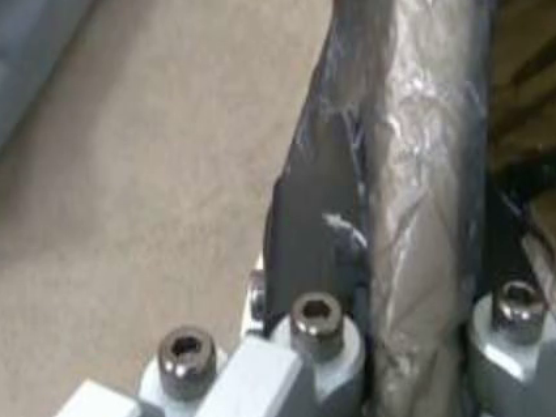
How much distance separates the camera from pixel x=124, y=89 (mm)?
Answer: 691 millimetres
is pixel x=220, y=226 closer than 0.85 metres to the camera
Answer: Yep
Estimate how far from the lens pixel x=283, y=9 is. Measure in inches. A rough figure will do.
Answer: 29 inches
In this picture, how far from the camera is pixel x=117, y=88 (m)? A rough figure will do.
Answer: 0.69 metres
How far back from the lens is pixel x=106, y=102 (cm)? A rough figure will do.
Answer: 68 centimetres
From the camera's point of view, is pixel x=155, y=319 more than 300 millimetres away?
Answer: Yep
